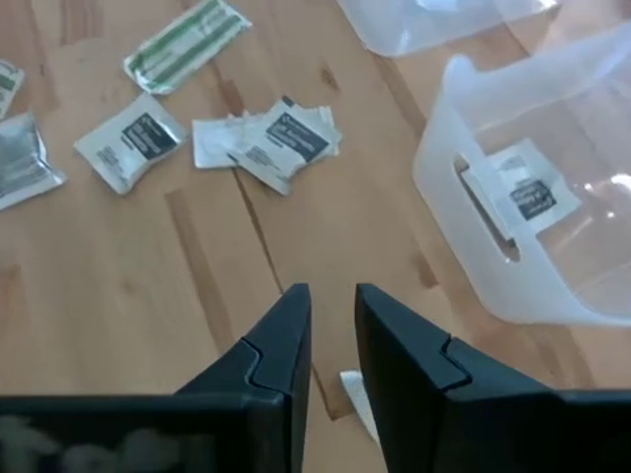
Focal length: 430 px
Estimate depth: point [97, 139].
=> 26.0 cm
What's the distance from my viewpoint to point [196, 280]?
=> 24.1 cm
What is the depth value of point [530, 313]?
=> 21.1 cm
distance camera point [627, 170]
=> 29.0 cm
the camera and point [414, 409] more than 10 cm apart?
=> nope
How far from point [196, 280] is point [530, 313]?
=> 17.5 cm
